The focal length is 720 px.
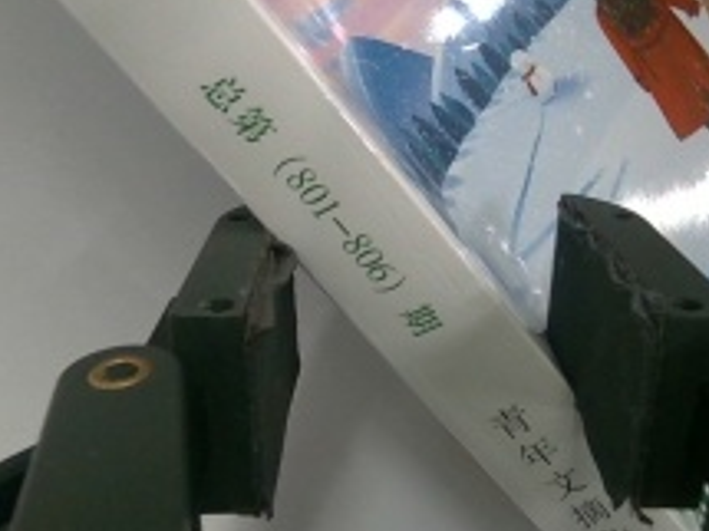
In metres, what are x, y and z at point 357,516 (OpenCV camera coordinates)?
(0.001, 0.046, 0.131)

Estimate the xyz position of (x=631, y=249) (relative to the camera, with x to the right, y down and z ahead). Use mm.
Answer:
(33, -2, 84)

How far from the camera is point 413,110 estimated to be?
0.115 meters

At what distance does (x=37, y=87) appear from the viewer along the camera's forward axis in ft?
0.534

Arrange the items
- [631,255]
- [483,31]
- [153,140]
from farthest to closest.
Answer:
[153,140], [483,31], [631,255]

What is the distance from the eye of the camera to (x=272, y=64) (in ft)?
0.279

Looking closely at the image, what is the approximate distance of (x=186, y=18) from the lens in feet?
0.275

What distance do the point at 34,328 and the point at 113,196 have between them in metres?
0.033

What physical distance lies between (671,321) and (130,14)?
69 mm

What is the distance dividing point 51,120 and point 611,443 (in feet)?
0.442

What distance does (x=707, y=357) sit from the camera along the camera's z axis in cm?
7.0

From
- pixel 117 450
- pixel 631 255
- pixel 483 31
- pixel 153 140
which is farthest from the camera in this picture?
pixel 153 140

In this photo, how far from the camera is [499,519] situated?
0.443 ft

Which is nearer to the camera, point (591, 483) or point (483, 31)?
point (591, 483)

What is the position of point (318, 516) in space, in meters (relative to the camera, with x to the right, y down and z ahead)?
(-0.006, 0.045, 0.129)

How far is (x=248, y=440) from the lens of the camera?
7.7cm

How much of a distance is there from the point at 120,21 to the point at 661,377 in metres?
0.072

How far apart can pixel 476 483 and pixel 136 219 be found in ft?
0.287

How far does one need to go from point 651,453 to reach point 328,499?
71 mm

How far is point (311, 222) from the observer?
0.091 meters

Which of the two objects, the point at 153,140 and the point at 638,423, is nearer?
the point at 638,423

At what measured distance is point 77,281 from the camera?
0.466ft

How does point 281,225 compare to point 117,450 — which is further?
point 281,225
